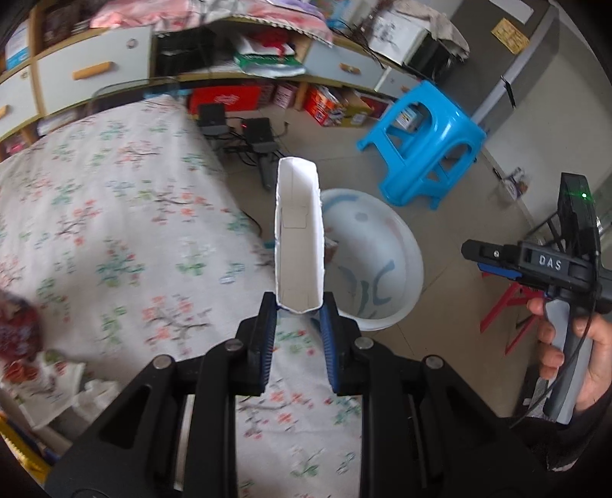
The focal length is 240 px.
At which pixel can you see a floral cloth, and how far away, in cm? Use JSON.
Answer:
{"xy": [115, 230], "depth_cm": 17.1}

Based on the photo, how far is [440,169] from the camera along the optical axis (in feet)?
3.14

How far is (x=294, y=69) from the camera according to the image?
682 millimetres

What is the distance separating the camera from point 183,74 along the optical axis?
0.53m

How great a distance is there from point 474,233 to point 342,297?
113.9 cm

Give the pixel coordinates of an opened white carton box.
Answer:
(299, 238)

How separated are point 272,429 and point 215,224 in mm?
185

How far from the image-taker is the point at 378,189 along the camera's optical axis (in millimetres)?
883

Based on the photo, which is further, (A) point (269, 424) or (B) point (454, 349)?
(B) point (454, 349)

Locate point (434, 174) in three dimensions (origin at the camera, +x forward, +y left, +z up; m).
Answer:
(1.009, -0.692, 0.333)

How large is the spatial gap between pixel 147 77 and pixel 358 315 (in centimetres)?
80.7

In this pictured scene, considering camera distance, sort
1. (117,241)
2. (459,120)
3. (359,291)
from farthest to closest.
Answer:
(459,120)
(359,291)
(117,241)

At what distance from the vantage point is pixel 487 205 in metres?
1.42

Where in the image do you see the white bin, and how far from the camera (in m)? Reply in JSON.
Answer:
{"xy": [386, 245], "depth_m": 0.349}

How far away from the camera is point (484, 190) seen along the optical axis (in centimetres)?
158.3

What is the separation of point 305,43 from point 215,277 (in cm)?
88.9

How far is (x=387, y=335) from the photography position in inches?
22.71

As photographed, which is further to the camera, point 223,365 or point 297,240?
point 297,240

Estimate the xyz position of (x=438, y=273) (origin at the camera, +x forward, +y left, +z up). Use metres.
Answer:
(0.774, -0.534, -0.122)

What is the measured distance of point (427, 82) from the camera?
2.112 feet

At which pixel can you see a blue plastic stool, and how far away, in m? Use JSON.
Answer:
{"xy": [425, 142], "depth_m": 0.695}
